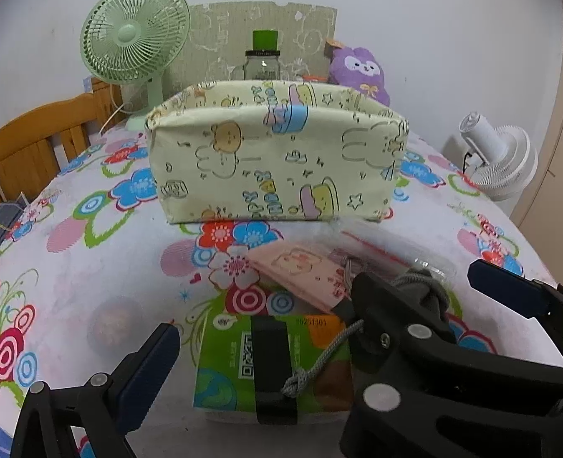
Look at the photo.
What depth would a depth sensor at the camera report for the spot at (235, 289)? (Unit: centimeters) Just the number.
16.5
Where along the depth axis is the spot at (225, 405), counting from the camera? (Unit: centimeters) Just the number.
8.8
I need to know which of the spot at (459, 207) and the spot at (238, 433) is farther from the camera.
spot at (459, 207)
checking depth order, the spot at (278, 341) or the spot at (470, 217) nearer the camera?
spot at (278, 341)
